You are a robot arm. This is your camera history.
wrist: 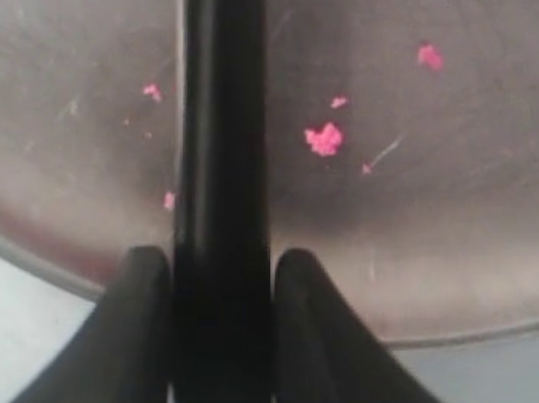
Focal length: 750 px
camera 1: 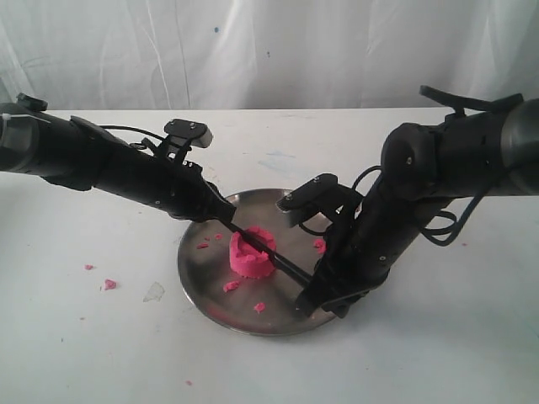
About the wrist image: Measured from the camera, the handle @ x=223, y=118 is 125 mm away.
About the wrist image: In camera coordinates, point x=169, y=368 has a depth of 85 mm.
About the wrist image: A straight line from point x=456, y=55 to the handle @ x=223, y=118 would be 46 mm long.
